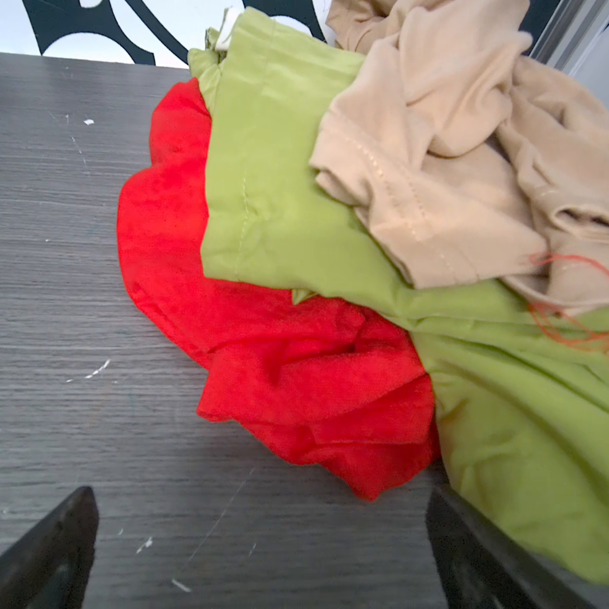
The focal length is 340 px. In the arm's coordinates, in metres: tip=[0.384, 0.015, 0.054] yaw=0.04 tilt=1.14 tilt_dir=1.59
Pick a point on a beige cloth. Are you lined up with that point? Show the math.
Beige cloth: pixel (468, 148)
Where the gripper would land if it went straight down: (259, 525)
Error right in the image ≈ 0.090 m
Error up in the image ≈ 0.124 m
Image right, in the arm's axes = (cos(yaw), sin(yaw)) = (cos(0.04), sin(0.04)) = (0.999, 0.040)
Image up, in the arm's axes = (-sin(yaw), cos(yaw)) = (-0.040, 0.999)
Move = error right × image right + error up × image up = 0.090 × (0.999, 0.040) + 0.124 × (-0.040, 0.999) = (0.085, 0.127) m
Goal = tip + move = (0.384, 0.015) + (0.085, 0.127) = (0.469, 0.142) m
Distance to move = √(0.085² + 0.127²) = 0.153 m
Lined up (within 0.02 m)? 0.153 ≥ 0.02, so no
